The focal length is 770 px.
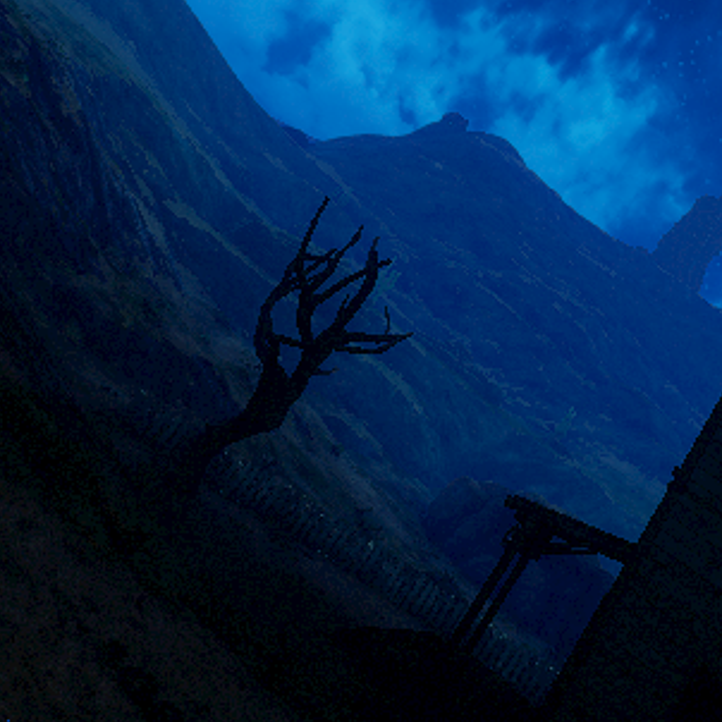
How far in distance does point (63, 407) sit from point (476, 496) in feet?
111

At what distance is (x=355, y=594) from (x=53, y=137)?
741 inches

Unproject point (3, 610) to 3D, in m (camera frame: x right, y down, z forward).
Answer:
(-2.10, 1.44, 5.63)

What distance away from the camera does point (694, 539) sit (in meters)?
10.4

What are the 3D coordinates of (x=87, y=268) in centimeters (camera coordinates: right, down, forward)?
(-829, -312, 2585)

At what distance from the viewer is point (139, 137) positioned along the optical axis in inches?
2082

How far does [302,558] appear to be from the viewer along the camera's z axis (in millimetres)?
19178

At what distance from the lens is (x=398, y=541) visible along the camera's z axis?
31704 millimetres

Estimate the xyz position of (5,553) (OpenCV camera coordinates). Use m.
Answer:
(-2.40, 1.25, 6.37)

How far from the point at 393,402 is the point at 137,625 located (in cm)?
5399

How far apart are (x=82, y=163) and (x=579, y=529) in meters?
23.9

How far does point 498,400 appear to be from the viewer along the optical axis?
78.6m

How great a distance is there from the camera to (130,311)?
26.2 meters

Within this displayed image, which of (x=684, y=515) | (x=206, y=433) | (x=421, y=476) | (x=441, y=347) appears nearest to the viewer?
(x=684, y=515)

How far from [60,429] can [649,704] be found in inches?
315

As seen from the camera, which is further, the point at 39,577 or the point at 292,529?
the point at 292,529

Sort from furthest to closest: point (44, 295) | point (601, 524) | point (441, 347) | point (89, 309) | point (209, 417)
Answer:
point (441, 347), point (601, 524), point (209, 417), point (89, 309), point (44, 295)

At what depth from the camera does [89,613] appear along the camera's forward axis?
22.1 ft

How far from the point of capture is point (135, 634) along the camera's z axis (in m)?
7.18

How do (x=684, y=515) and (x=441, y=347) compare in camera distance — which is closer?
(x=684, y=515)

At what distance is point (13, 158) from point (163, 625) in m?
19.0

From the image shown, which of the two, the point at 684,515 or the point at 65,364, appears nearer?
the point at 684,515

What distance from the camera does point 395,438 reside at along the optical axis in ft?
196
